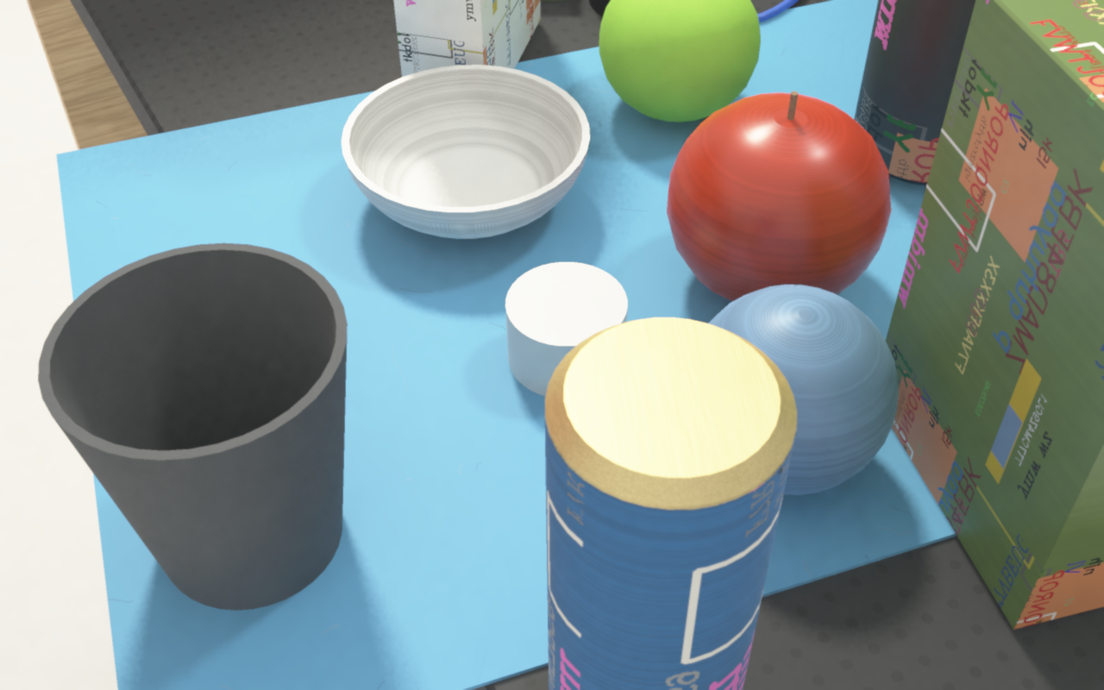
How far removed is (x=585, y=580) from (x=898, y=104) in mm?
298

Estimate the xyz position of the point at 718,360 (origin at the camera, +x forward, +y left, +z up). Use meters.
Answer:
(0.264, -0.036, -0.003)

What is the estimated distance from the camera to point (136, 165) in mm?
533

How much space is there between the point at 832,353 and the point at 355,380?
0.567 ft

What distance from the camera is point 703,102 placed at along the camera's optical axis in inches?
20.59

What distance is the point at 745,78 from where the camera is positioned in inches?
20.77

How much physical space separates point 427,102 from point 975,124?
10.19 inches

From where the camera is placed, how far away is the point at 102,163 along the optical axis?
1.752 feet

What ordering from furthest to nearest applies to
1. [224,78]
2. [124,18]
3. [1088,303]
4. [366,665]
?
[124,18] → [224,78] → [366,665] → [1088,303]

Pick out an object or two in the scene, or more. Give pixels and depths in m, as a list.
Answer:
- cup (207, 384): 0.388 m
- cap (557, 316): 0.427 m

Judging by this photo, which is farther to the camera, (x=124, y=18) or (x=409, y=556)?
(x=124, y=18)

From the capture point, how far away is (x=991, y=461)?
1.192 ft

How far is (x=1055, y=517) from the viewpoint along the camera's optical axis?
336 millimetres

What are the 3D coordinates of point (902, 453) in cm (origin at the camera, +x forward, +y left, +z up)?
(41.8, -11.9, -3.7)

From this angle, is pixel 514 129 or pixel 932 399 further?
pixel 514 129

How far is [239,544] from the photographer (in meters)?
0.345

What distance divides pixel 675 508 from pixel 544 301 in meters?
0.198

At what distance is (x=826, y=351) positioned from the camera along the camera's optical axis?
363 mm
